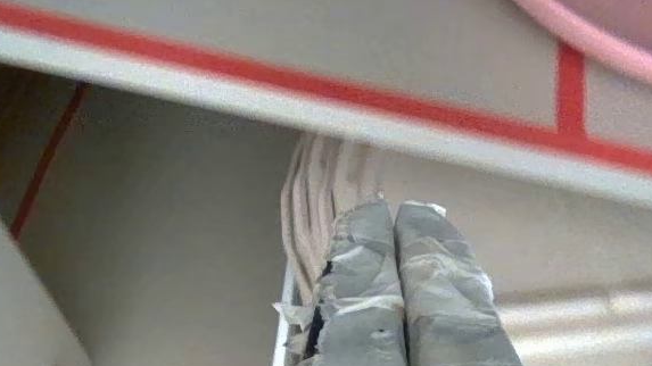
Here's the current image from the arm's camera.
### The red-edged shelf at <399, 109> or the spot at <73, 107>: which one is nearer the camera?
The red-edged shelf at <399, 109>, it seems.

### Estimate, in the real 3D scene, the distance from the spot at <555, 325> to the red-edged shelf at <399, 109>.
Around 14.0 cm.

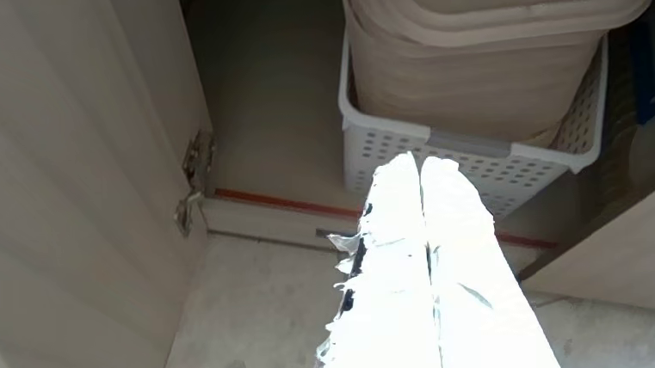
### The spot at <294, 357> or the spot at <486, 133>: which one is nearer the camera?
The spot at <486, 133>, it seems.

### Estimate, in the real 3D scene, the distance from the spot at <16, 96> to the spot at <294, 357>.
Around 50.2 cm.

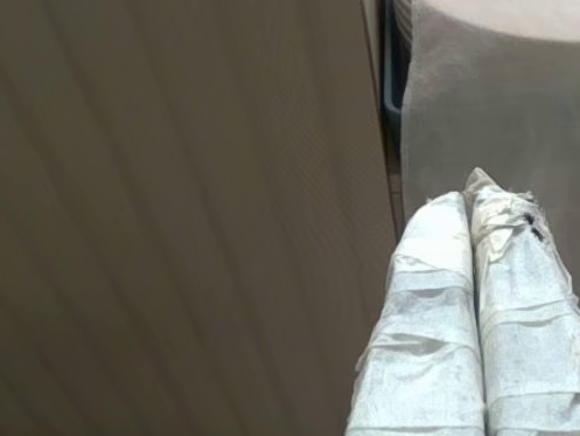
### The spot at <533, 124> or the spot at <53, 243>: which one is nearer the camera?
The spot at <533, 124>, it seems.

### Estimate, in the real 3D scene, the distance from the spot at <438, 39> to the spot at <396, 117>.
Around 5.6 cm.

